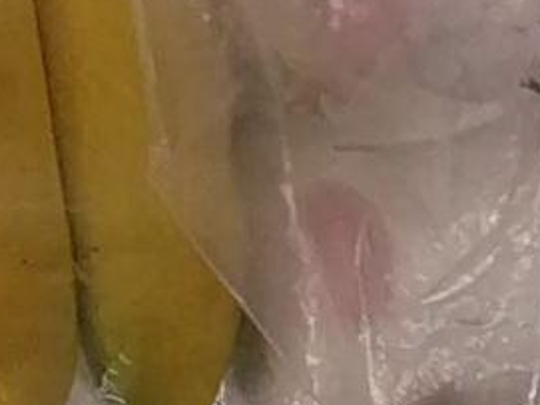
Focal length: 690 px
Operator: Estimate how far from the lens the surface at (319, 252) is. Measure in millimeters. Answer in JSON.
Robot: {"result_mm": 116}
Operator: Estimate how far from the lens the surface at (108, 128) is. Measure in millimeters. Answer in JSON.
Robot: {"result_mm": 109}
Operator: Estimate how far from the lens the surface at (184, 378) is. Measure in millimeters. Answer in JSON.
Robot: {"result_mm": 117}
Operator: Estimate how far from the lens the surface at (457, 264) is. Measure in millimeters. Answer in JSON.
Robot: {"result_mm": 94}
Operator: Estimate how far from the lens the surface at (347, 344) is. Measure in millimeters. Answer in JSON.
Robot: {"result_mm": 111}
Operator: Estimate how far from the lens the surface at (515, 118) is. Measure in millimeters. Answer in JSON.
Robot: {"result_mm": 86}
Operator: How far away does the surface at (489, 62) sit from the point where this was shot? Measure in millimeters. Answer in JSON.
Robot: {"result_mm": 89}
